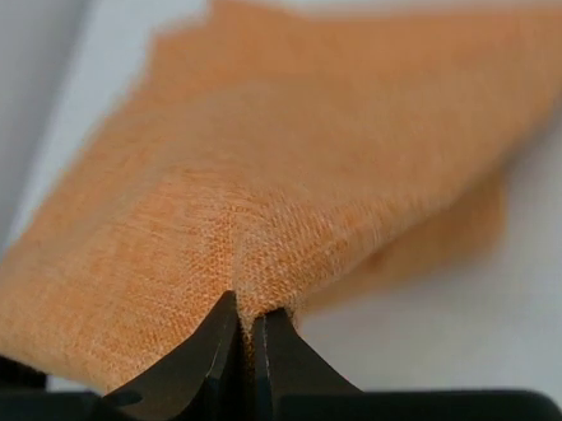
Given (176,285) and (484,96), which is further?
(484,96)

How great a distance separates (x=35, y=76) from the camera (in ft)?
2.537

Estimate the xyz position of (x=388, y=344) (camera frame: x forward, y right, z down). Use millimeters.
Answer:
(307, 66, 82)

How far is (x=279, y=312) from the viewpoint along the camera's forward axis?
12.1 cm

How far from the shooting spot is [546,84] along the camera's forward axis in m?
0.291

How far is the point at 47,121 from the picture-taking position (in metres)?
0.722

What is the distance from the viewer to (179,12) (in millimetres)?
587

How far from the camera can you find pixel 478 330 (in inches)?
10.95

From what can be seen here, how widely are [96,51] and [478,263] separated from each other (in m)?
0.599

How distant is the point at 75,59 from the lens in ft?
2.390

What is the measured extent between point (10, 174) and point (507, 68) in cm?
70.5

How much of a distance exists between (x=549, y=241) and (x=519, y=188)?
35 millimetres

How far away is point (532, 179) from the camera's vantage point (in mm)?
288

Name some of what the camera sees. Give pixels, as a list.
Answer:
- orange placemat (343, 144)

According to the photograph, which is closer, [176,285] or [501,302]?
[176,285]

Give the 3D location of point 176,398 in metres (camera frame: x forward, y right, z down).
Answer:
(0.072, -0.015, 0.028)

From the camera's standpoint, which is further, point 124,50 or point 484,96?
point 124,50

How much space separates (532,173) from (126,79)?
484mm
